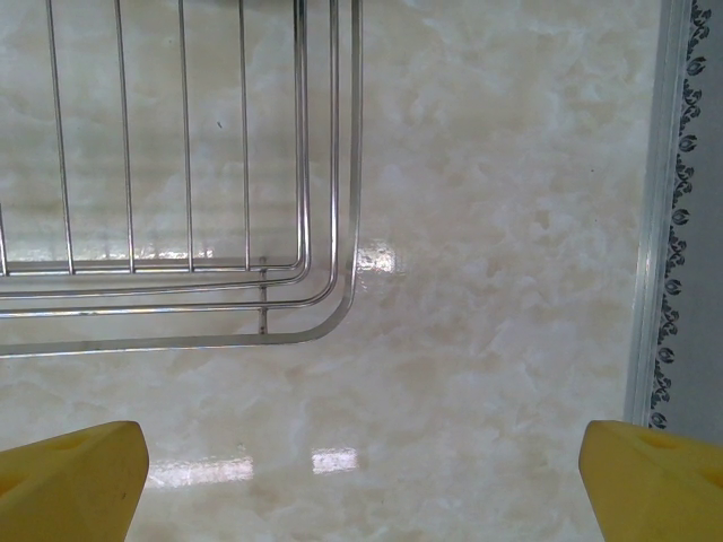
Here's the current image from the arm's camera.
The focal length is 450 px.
Input: what sideways move puts the gripper in line with the dish rack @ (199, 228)? No need to be exact.
Output: 4in to the left
